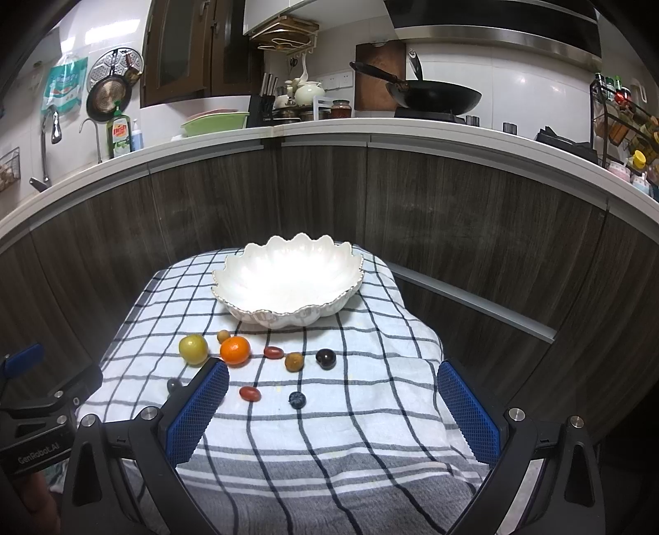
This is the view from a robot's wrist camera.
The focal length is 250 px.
Prompt: Can you tell how far the point at (192, 158) is from the camera, in cm?
Response: 59.2 cm

Prompt: Length of the straight line joining the point at (192, 158) and the point at (266, 166), in cm?
Response: 28.0 cm

Prompt: How far are the point at (260, 290) and the point at (522, 294) from each other, in cm?
Response: 58.8 cm

